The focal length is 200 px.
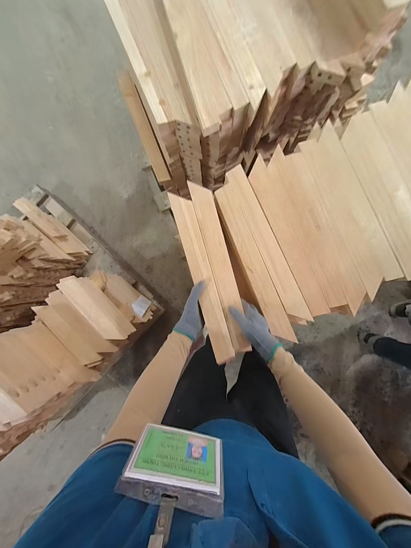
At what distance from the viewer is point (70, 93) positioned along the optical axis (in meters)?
1.40

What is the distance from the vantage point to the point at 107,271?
115.2cm

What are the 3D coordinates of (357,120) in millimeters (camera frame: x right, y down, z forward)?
(403, -406, 527)

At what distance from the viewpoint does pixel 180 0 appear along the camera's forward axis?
1.755 ft

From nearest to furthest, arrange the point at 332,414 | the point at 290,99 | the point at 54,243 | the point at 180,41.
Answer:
1. the point at 332,414
2. the point at 180,41
3. the point at 290,99
4. the point at 54,243

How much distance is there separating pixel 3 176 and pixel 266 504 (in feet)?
6.58

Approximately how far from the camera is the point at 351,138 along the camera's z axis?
52.2 centimetres

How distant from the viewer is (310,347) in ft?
4.07

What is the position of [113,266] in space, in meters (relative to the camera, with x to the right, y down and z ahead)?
(-0.535, -0.041, 1.161)

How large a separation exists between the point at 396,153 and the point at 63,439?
2.23 m

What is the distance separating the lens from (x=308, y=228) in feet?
1.69

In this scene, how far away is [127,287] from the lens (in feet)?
3.43

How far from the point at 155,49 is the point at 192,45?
114 millimetres

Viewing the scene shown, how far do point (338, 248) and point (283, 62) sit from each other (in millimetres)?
521

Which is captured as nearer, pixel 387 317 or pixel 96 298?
pixel 96 298

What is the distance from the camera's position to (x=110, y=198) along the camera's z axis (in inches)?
51.15

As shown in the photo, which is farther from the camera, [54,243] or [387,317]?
[387,317]

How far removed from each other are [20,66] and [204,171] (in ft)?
5.69

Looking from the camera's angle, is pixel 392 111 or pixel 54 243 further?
pixel 54 243

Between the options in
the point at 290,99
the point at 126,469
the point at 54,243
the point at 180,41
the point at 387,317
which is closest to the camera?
the point at 126,469

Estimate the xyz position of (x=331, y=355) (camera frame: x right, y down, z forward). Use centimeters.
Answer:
(78.6, 50.7, 124.1)

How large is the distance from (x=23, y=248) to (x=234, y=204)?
2.901ft

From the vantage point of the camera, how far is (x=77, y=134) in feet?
4.43
